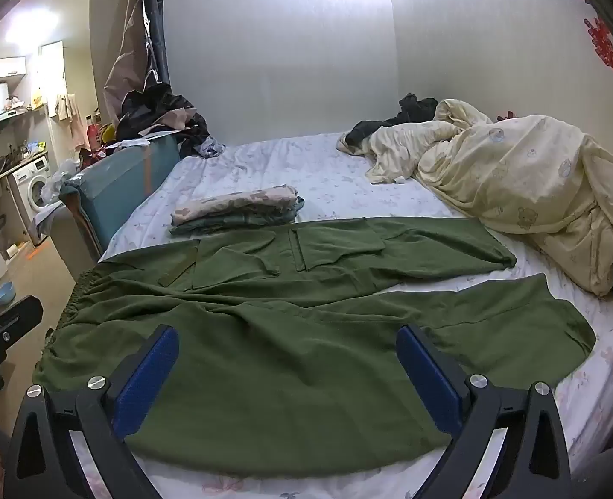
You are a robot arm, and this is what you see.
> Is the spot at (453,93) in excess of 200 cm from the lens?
No
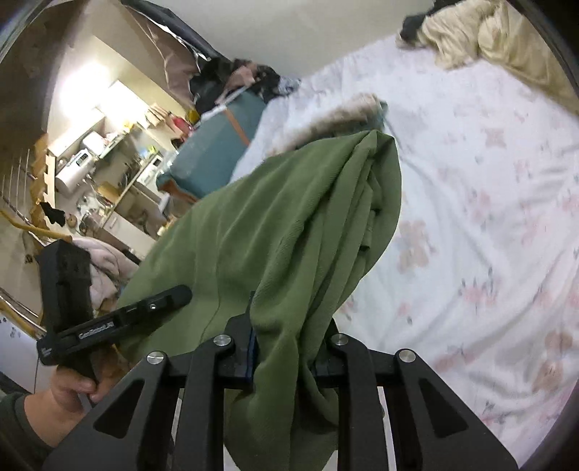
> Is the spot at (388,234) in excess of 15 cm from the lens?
No
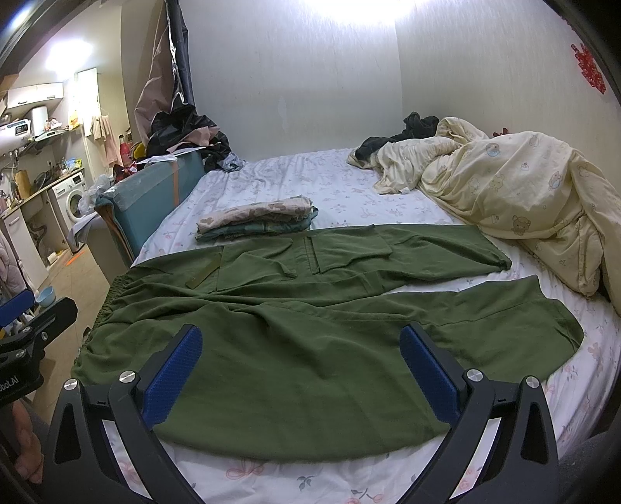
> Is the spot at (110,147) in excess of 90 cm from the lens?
Yes
